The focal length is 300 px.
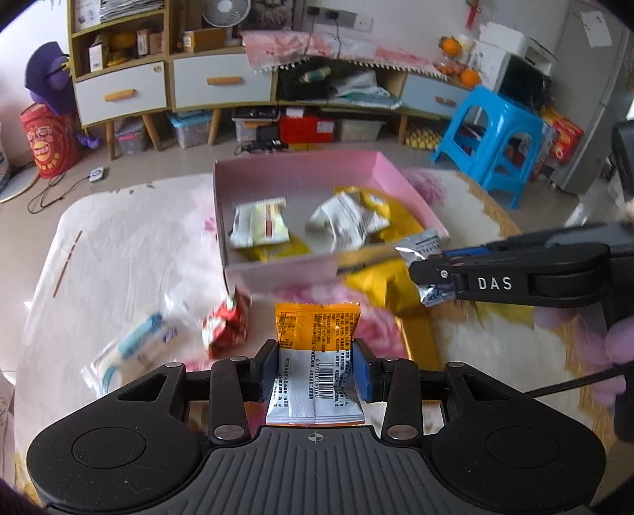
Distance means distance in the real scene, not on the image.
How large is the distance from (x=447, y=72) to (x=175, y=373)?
5.340ft

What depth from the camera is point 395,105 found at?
1073 mm

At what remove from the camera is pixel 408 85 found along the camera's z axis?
3.388 ft

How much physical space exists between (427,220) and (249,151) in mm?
896

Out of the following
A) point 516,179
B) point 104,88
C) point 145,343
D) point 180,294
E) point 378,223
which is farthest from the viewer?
point 516,179

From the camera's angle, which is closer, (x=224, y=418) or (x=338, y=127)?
(x=224, y=418)

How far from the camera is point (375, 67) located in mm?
1062

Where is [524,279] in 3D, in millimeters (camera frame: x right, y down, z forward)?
(98, 3, 115)

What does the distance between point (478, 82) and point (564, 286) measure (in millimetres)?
1571

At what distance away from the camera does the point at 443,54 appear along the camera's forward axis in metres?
1.093

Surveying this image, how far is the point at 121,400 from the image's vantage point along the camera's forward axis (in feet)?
0.207

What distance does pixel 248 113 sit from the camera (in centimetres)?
101.1

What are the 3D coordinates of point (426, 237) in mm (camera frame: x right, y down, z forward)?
(83, -28, 213)

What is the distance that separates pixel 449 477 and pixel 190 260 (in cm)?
31.9

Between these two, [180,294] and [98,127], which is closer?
[180,294]

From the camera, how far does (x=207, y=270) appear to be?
30.4 centimetres

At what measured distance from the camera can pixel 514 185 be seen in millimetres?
1061

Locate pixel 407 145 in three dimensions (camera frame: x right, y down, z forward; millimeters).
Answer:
(446, -640, 1320)

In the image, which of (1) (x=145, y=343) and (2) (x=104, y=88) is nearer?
(1) (x=145, y=343)

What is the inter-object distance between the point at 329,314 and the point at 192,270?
0.671 feet

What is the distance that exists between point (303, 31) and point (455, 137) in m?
0.833

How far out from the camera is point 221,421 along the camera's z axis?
0.064m

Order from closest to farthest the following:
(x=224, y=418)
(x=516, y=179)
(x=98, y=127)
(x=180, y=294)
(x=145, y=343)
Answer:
(x=224, y=418)
(x=145, y=343)
(x=180, y=294)
(x=98, y=127)
(x=516, y=179)
